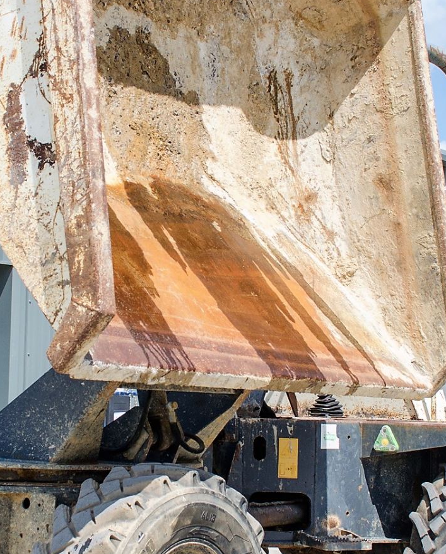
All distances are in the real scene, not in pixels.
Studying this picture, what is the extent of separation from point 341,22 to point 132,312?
2882 millimetres

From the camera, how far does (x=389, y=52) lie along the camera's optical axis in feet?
19.6

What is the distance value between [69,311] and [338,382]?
173cm

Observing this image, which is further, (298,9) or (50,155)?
(298,9)

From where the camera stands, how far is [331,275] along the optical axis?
5831mm

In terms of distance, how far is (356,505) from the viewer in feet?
17.8

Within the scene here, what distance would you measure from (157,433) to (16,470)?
2.81 feet

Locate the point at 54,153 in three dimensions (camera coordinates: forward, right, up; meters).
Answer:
(3.68, -0.60, 0.44)

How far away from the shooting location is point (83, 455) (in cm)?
433

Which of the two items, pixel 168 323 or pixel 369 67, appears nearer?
pixel 168 323

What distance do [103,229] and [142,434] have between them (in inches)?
57.3

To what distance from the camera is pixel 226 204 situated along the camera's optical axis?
5537 millimetres

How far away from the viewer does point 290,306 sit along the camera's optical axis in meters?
5.06

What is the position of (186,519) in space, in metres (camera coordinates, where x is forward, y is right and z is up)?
(3.85, -0.14, -0.89)

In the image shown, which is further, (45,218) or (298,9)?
(298,9)

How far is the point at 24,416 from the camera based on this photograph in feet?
14.7

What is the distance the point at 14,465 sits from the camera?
4.07 m

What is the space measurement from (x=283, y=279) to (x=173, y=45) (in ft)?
4.77

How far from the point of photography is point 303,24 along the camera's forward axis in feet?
20.0

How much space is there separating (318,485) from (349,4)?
2712 millimetres

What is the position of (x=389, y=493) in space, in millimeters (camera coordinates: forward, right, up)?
(5771, 906, -1179)
